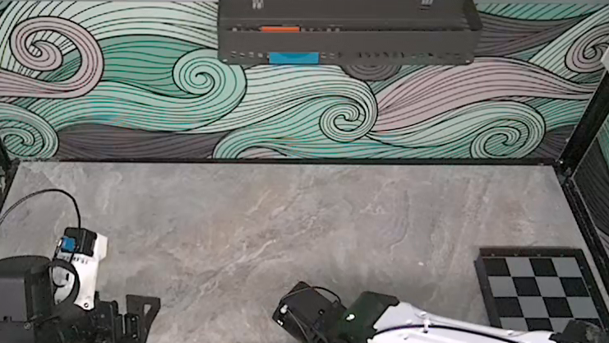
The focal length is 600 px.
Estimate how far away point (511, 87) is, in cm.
114.8
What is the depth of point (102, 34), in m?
1.055
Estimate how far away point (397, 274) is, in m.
1.065
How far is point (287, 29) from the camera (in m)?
0.968
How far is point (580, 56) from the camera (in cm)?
108.8
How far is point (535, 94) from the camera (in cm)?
117.1
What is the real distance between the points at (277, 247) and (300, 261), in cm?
5.2
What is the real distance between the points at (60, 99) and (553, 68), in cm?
93.7
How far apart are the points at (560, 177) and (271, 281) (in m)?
0.654
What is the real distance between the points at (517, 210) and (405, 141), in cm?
25.5
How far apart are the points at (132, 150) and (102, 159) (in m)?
0.069
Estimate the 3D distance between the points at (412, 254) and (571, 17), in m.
0.489
